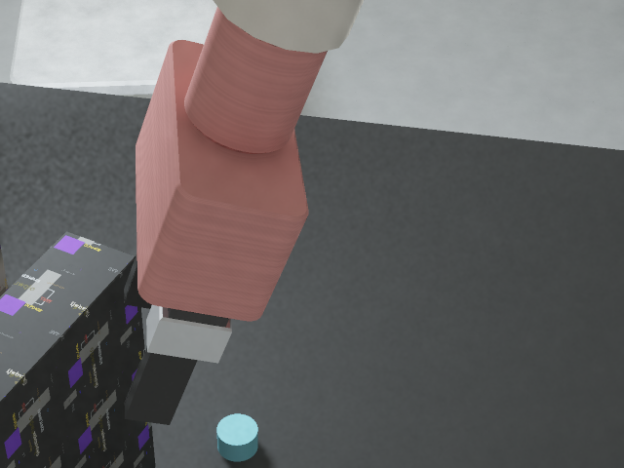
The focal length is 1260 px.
Q1. If I'm looking through this camera, how far away is the cap near column 237, row 437? No need to be exact.
A1. 0.98 m

Q2. So how far away from us is the spot at pixel column 489, row 17 in this picture? No need to be exact.
A2. 3.28 m

Q3. How far off is the spot at pixel column 489, row 17 from the cap near column 237, row 437? No need to be exact.
A3. 2.47 m

Q4. Which object has the greater depth, the spot at pixel column 487, row 175 or the spot at pixel column 67, row 432?
A4. the spot at pixel column 487, row 175

